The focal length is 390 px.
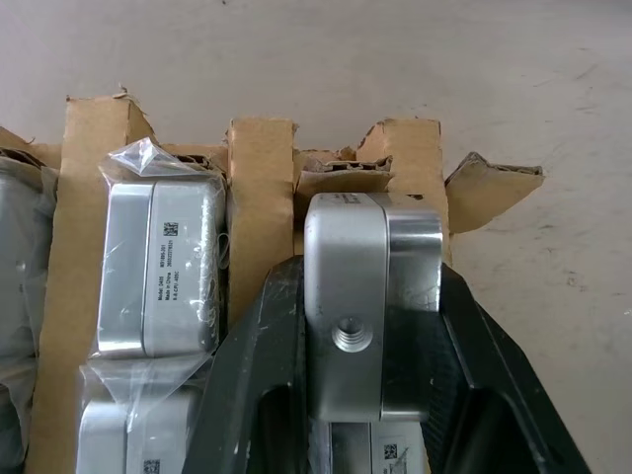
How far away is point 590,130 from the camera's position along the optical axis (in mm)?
170

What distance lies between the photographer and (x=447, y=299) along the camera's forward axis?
7.2cm

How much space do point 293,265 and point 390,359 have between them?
0.034m

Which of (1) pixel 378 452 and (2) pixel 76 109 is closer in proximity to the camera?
(1) pixel 378 452

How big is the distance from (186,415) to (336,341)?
39 mm

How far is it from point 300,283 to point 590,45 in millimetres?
193

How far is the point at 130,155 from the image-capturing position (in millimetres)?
98

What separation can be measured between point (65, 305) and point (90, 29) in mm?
115

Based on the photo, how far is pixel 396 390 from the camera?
0.069 meters

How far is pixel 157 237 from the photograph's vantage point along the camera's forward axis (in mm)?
90

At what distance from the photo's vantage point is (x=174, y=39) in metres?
0.151

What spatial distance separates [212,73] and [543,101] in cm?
14.1

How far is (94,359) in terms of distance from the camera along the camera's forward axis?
87 millimetres

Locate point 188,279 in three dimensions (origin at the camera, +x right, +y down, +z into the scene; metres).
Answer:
(-0.029, 0.009, 0.088)

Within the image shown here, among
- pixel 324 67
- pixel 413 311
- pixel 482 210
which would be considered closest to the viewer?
pixel 413 311

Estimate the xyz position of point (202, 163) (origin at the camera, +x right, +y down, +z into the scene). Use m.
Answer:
(-0.029, -0.020, 0.101)

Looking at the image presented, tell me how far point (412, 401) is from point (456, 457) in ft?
0.036

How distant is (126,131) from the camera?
10.6cm

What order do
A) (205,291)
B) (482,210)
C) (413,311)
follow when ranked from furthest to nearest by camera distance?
(482,210)
(205,291)
(413,311)

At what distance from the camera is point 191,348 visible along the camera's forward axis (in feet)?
0.281

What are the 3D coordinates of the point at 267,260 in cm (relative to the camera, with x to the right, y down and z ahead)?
(-1.3, 0.5, 10.2)

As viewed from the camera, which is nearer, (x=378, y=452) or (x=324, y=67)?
(x=378, y=452)

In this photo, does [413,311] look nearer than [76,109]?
Yes
